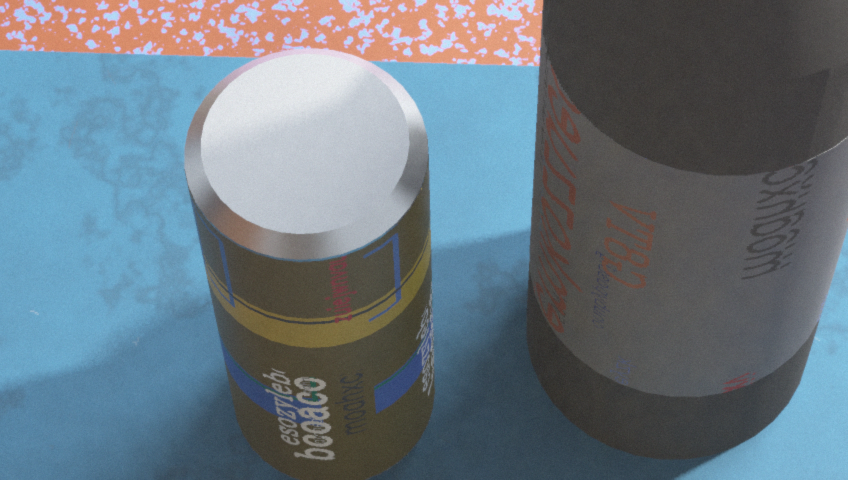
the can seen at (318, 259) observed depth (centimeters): 50
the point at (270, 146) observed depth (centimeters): 51
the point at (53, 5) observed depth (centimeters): 69
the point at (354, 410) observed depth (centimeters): 57
